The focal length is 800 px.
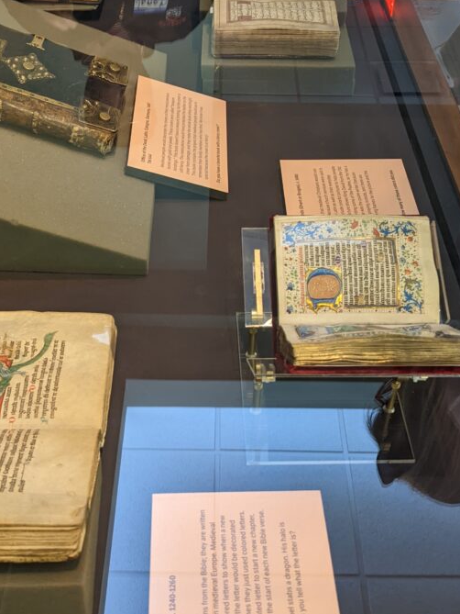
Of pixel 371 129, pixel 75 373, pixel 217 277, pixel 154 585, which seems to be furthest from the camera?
pixel 371 129

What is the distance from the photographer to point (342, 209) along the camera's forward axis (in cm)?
122

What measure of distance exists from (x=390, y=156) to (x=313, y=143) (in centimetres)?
14

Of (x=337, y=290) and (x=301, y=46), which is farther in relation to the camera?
(x=301, y=46)

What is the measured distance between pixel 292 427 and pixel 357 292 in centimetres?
20

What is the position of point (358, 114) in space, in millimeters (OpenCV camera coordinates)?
(238, -355, 1456)

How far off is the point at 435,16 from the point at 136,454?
953mm

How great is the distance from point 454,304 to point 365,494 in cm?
29

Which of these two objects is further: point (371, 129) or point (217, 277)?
point (371, 129)

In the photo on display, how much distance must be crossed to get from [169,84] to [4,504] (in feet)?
2.94

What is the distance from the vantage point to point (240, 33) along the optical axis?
149 cm

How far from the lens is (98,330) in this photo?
3.33 feet

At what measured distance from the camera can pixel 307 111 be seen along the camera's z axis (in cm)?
147

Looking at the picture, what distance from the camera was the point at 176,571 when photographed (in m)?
0.80

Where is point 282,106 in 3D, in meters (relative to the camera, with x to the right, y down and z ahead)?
(0.10, -0.37, 1.47)

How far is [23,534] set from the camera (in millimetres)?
775

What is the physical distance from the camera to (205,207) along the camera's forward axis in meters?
1.25

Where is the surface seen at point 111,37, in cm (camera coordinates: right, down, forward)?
(-23, -52, 150)

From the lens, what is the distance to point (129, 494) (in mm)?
877

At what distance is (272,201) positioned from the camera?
1.26 metres

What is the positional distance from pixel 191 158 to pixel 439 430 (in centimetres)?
61

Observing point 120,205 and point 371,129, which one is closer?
point 120,205

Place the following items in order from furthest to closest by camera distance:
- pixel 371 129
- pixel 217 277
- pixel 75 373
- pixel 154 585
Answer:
1. pixel 371 129
2. pixel 217 277
3. pixel 75 373
4. pixel 154 585
